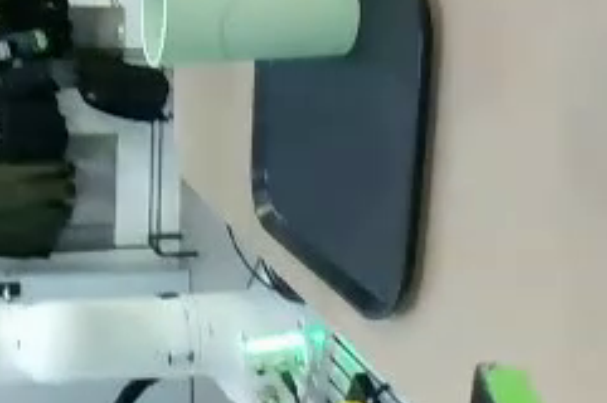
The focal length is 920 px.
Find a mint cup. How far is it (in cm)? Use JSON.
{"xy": [207, 8], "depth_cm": 65.5}
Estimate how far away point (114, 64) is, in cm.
429.6
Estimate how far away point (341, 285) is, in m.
0.714
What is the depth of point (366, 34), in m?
0.690
